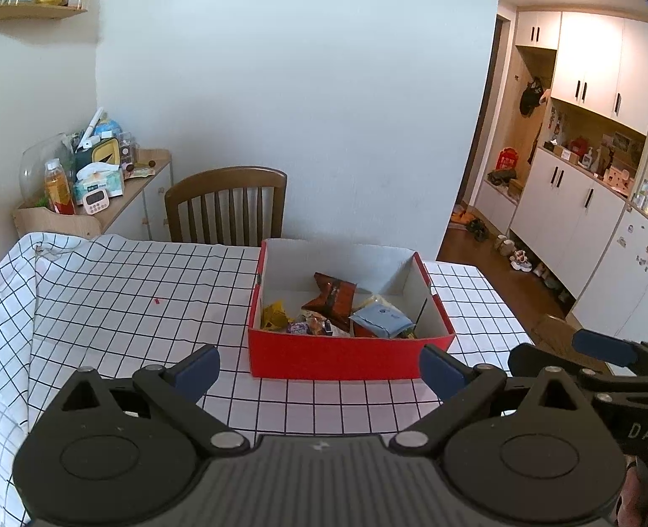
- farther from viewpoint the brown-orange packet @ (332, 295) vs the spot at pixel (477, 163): the spot at pixel (477, 163)
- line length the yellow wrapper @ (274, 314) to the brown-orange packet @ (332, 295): 0.103 m
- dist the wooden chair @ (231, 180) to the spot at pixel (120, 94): 0.638 m
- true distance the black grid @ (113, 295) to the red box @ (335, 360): 0.444 m
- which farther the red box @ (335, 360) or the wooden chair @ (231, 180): the wooden chair
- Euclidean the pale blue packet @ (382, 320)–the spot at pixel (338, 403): 0.134 m
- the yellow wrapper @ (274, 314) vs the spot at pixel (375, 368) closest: the spot at pixel (375, 368)
